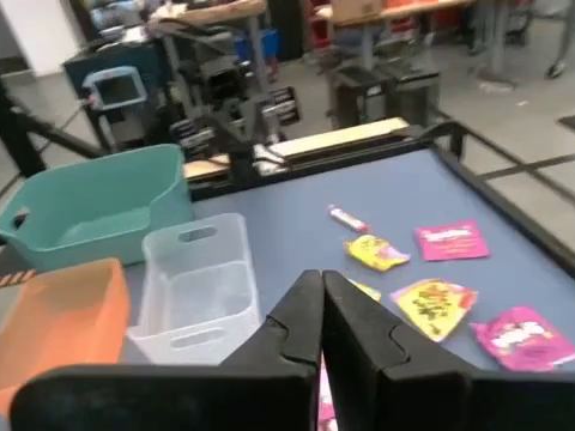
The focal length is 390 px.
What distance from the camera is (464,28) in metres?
4.22

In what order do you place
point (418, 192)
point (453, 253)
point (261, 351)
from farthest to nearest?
1. point (418, 192)
2. point (453, 253)
3. point (261, 351)

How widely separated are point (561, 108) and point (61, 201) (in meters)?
3.16

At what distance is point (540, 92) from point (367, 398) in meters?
3.62

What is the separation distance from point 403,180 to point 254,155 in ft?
0.91

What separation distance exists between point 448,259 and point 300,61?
4551mm

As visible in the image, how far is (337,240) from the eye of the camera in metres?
0.59

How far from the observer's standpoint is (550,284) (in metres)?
0.46

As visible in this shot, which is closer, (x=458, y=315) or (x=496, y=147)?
(x=458, y=315)

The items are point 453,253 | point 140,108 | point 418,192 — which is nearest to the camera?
point 453,253

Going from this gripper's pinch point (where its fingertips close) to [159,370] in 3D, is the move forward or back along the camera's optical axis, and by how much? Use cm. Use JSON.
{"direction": "back", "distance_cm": 7.4}

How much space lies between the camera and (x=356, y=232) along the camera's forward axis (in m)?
0.60

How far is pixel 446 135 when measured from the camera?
781 mm

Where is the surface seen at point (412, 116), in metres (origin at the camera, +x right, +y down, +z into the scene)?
(0.743, -0.587, 2.307)

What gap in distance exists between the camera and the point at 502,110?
9.262ft

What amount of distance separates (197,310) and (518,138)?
8.497 ft

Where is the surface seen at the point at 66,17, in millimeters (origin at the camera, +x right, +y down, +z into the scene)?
(-2574, -2309, 4499)

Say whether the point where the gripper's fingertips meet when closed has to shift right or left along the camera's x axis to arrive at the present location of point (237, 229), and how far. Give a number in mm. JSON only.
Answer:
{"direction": "left", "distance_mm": 82}

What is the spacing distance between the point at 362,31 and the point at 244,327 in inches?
117.50

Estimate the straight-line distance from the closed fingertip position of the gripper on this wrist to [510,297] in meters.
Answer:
0.43

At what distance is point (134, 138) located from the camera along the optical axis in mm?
2662

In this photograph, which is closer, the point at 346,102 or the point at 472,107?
the point at 346,102

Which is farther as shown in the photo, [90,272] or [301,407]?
[90,272]

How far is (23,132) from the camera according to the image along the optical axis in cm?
63.7

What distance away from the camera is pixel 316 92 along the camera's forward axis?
3.63 metres

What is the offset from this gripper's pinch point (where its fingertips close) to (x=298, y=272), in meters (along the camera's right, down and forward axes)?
(0.005, 0.061, 0.436)

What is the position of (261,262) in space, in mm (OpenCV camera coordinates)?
(-38, 70, 575)
